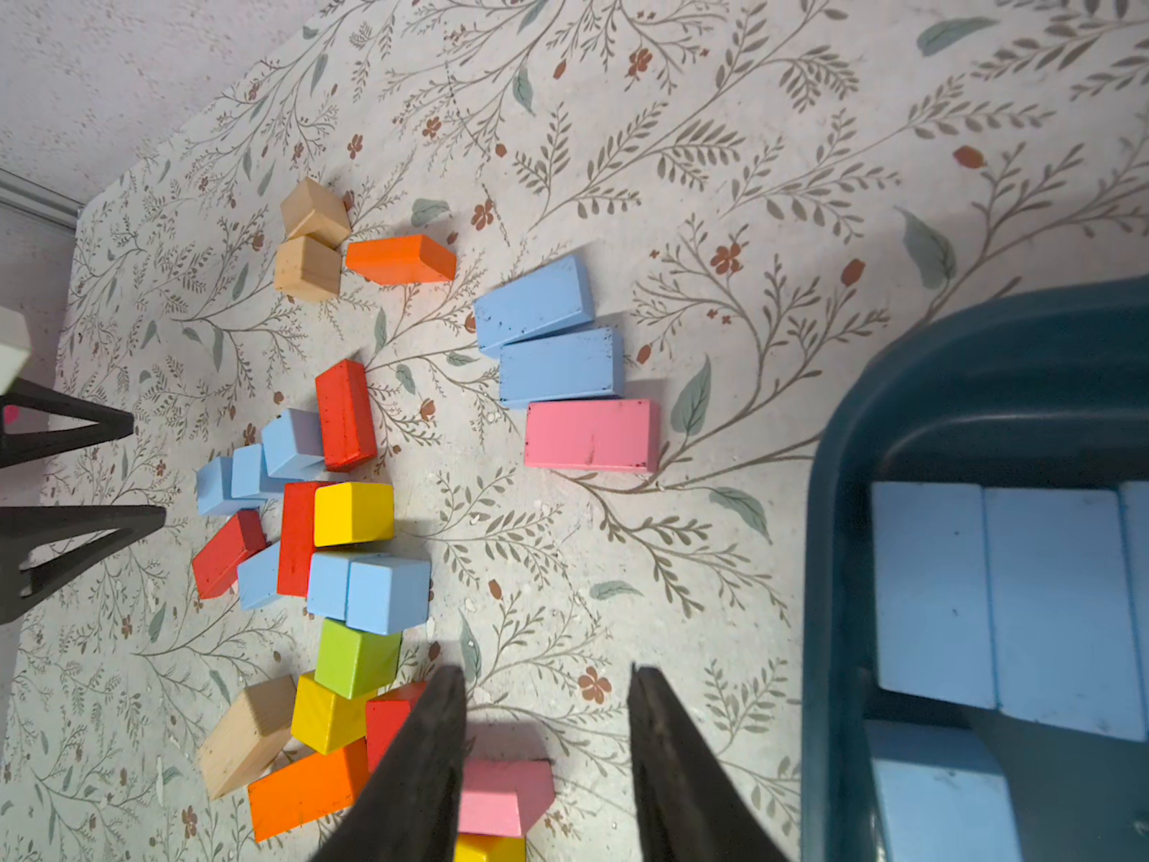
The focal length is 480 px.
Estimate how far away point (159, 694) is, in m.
0.371
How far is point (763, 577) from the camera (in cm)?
18.6
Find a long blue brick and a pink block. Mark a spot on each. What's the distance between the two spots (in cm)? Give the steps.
Long blue brick: at (540, 303), depth ≈ 23.6 cm
Pink block: at (583, 435), depth ≈ 21.5 cm
Gap in the image plane ≈ 6.3 cm
Depth gap = 23.6 - 21.5 = 2.1 cm
Distance = √(gap in the image plane² + depth gap²) = √(6.3² + 2.1²) = 6.6 cm
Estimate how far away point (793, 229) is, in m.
0.198
